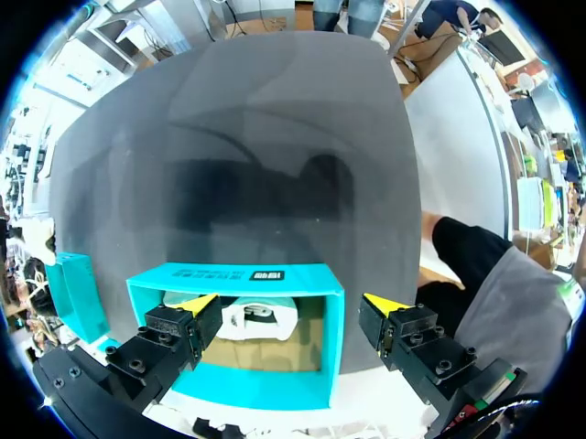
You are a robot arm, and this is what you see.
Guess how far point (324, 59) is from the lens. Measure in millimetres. 358 millimetres.
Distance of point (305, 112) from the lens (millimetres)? 367 millimetres.
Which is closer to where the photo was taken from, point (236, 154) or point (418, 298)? Point (236, 154).
